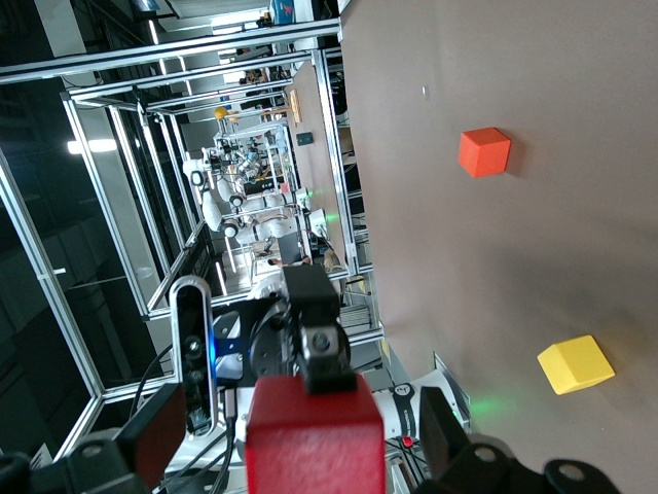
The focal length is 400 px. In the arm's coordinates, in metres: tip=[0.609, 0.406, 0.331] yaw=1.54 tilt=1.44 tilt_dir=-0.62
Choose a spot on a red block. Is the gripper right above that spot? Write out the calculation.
Red block: pixel (314, 437)
Going straight down, the gripper lands at: (305, 393)
Gap right in the picture ≈ 0.017 m
Gap up in the picture ≈ 0.007 m (as if seen from straight overhead; perspective puts the point's pixel below the landing spot)
Picture right, in the arm's axes = (cos(yaw), sin(yaw)) = (cos(1.54), sin(1.54)) = (0.031, 1.000)
Picture up, in the arm's axes = (-sin(yaw), cos(yaw)) = (-1.000, 0.031)
Move = gap right × picture right + gap up × picture up = 0.017 × (0.031, 1.000) + 0.007 × (-1.000, 0.031) = (-0.006, 0.017) m
Goal = tip + move = (0.609, 0.406) + (-0.006, 0.017) = (0.603, 0.423) m
Distance to move = √((-0.006)² + 0.017²) = 0.018 m
Lined up (within 0.02 m)? 0.018 < 0.02, so yes
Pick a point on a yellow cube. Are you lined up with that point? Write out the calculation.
Yellow cube: pixel (576, 362)
Going straight down, the gripper lands at: (305, 393)
Gap right in the picture ≈ 0.001 m
Gap up in the picture ≈ -0.283 m (as if seen from straight overhead; perspective puts the point's pixel above the landing spot)
Picture right, in the arm's axes = (cos(yaw), sin(yaw)) = (cos(1.54), sin(1.54)) = (0.031, 1.000)
Picture up, in the arm's axes = (-sin(yaw), cos(yaw)) = (-1.000, 0.031)
Move = gap right × picture right + gap up × picture up = 0.001 × (0.031, 1.000) + (-0.283) × (-1.000, 0.031) = (0.283, -0.008) m
Goal = tip + move = (0.609, 0.406) + (0.283, -0.008) = (0.892, 0.398) m
Distance to move = √(0.283² + (-0.008)²) = 0.283 m
Lined up (within 0.02 m)? 0.283 ≥ 0.02, so no
